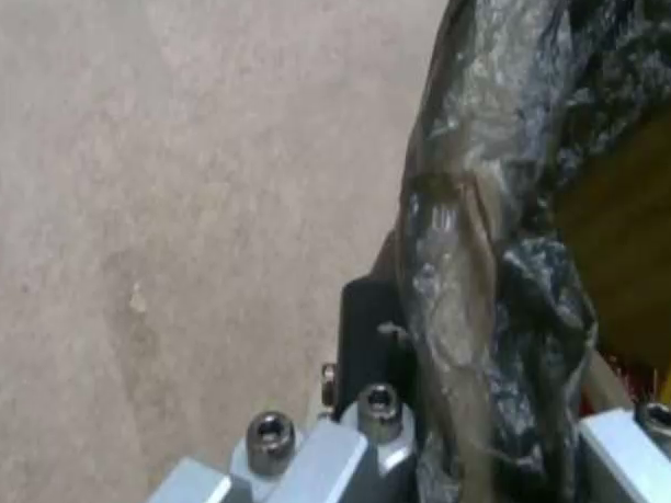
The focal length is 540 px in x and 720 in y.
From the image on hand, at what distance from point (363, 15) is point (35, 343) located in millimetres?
556

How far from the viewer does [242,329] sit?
47.8 cm

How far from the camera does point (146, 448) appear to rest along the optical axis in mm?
412

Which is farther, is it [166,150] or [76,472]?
[166,150]

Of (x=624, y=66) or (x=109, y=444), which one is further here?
(x=109, y=444)

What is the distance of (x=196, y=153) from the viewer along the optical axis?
2.003 feet

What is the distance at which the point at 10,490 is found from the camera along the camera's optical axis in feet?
1.285

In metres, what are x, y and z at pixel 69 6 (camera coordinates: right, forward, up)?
(-0.378, 0.783, 0.261)

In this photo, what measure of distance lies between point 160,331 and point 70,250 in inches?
4.91

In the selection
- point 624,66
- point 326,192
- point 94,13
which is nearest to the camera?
point 624,66

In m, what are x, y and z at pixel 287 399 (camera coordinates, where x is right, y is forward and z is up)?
(-0.039, 0.438, -0.091)

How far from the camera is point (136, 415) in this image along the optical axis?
42.7 cm

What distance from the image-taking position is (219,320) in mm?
482

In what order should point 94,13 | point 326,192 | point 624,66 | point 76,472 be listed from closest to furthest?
point 624,66 → point 76,472 → point 326,192 → point 94,13

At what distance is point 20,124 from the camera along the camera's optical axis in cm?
62.7

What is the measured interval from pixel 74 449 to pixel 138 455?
0.163ft

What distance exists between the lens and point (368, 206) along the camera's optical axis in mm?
571

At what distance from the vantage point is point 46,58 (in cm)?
70.6

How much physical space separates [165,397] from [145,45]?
434mm

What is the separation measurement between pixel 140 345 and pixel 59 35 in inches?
17.31

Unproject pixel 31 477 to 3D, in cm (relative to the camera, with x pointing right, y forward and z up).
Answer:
(-22.4, 39.7, -12.5)

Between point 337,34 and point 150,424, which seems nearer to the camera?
point 150,424

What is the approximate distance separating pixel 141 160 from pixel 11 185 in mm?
130
